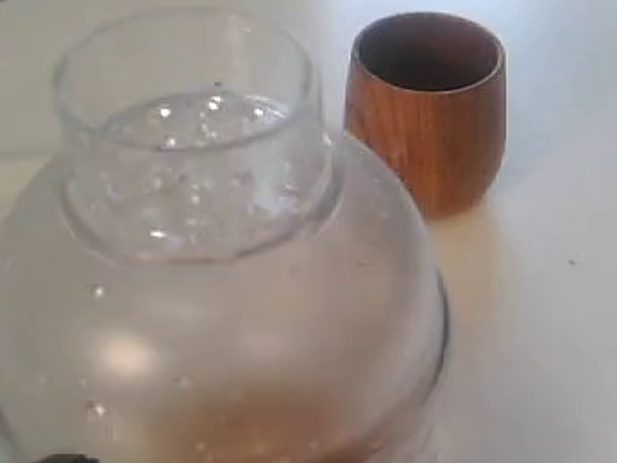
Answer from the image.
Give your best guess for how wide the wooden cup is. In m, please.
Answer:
~0.071 m.
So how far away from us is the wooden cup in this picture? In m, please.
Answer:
~0.364 m.
